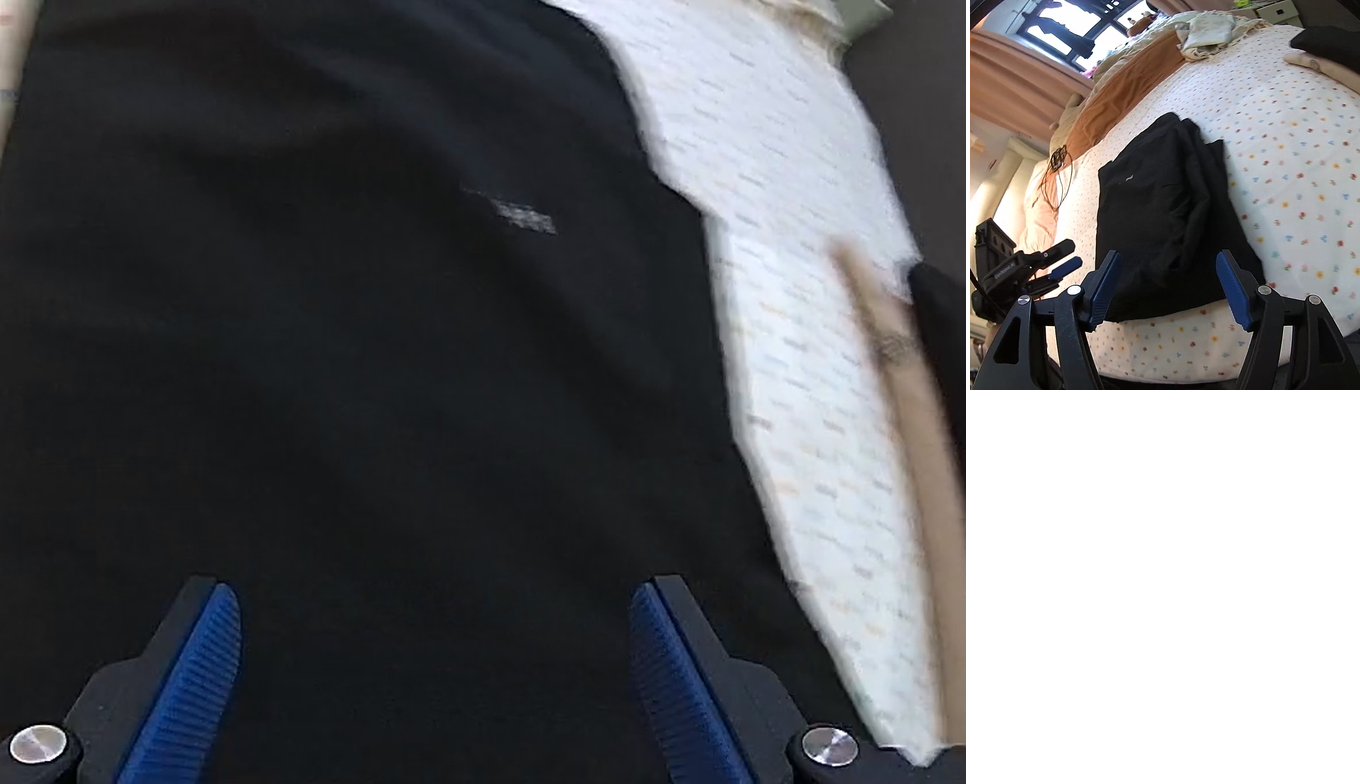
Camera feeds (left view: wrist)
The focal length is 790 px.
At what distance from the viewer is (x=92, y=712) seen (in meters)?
0.078

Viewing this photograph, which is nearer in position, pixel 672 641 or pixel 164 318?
pixel 672 641

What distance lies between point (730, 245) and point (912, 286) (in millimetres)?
160

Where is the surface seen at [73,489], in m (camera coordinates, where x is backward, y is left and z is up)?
(-0.157, 0.091, -0.022)

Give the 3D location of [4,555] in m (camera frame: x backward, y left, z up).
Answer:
(-0.146, 0.103, -0.036)

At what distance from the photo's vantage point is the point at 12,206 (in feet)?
0.573

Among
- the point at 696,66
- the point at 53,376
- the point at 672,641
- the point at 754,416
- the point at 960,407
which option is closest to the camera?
the point at 672,641

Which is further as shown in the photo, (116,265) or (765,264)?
(765,264)

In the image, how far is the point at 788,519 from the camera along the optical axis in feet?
1.292

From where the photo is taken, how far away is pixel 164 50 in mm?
210

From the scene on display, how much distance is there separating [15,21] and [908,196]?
1.683 meters

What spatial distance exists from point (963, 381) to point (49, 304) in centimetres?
52.4

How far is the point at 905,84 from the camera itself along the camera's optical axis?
1473 mm

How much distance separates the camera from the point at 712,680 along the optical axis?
0.092 m

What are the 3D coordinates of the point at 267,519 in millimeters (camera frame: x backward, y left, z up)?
(-179, 50, -30)

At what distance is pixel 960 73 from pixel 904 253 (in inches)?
41.13

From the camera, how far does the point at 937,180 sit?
1427mm

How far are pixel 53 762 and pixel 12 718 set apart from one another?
0.291 ft

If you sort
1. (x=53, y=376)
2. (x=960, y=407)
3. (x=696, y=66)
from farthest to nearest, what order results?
1. (x=696, y=66)
2. (x=960, y=407)
3. (x=53, y=376)

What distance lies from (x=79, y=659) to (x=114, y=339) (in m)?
0.075

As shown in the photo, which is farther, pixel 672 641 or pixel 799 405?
pixel 799 405

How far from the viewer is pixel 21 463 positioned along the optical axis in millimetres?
155

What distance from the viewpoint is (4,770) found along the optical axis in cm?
6.4
